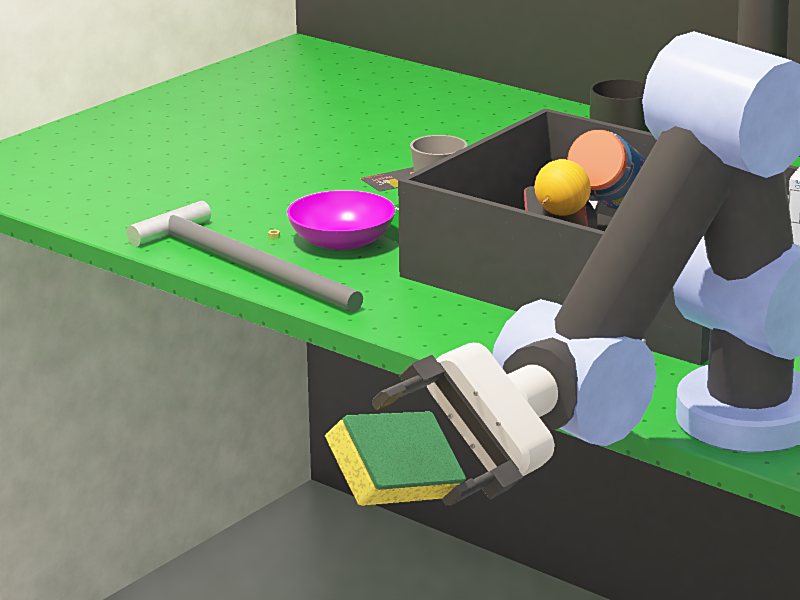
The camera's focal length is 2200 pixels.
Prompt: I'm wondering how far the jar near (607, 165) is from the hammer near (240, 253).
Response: ~0.44 meters

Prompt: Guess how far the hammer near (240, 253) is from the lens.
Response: ~2.56 meters

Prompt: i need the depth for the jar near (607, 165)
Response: ~2.53 meters

